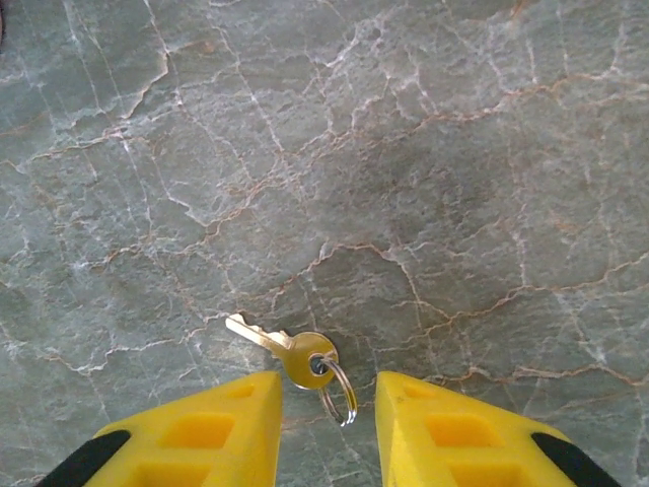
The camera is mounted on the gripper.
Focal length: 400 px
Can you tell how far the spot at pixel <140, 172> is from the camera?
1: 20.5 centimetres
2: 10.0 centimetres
2
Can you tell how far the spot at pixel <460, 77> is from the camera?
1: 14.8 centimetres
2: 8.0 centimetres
2
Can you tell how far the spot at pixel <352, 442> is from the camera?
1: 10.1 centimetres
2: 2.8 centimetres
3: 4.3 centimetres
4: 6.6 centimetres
1
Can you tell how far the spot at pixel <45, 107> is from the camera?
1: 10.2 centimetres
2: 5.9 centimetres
1
